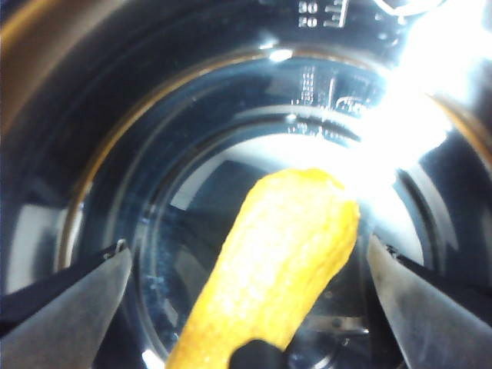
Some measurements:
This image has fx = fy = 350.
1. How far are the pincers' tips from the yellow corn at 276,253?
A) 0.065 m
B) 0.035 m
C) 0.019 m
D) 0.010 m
B)
